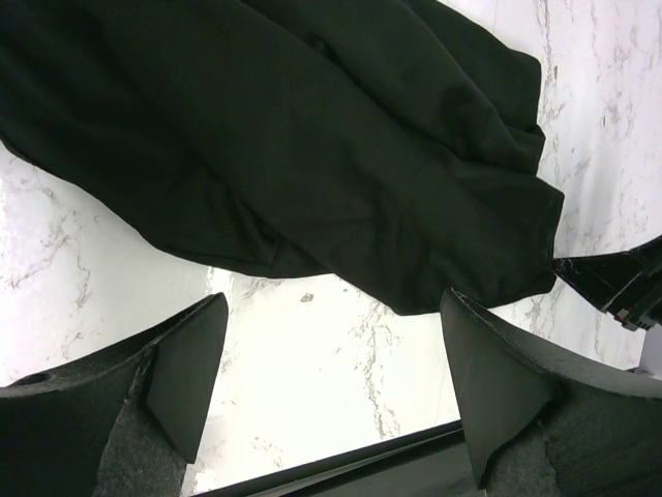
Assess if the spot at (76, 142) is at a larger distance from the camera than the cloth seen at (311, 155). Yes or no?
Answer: No.
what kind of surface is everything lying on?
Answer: a white, marble-patterned surface
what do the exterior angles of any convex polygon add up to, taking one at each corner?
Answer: they always add up to 360 degrees.
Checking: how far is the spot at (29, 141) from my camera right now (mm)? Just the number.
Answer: 192
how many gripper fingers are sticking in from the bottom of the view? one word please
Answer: two
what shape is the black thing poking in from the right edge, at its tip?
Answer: it narrows to a point, a bit like a triangle.
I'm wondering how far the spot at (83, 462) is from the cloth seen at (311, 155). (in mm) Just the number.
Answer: 222
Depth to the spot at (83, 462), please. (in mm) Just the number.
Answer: 67
